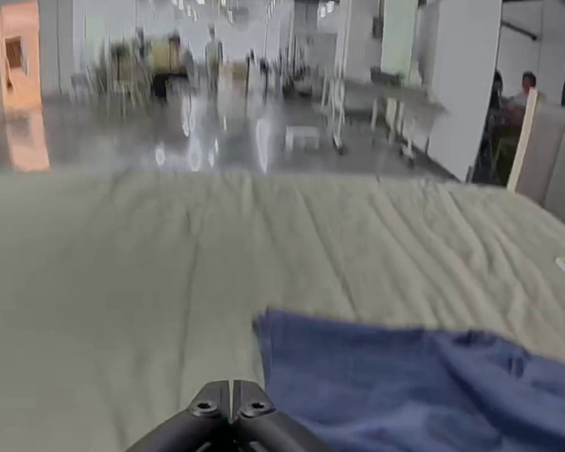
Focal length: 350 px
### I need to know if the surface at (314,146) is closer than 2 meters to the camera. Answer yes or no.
no

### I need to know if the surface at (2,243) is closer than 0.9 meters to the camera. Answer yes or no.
yes

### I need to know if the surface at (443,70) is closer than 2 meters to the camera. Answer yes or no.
no

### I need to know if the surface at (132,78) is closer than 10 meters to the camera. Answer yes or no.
yes

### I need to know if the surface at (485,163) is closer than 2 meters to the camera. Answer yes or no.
no

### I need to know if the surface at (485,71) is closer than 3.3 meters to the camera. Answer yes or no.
yes

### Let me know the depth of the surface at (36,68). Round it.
approx. 5.3 meters

